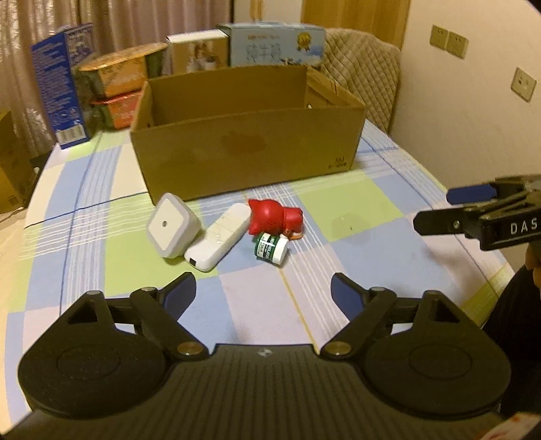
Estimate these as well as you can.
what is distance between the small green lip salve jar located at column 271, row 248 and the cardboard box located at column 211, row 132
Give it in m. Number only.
0.154
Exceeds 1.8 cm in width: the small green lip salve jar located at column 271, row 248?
yes
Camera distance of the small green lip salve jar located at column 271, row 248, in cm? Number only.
27.9
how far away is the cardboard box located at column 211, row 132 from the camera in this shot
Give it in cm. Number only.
28.7
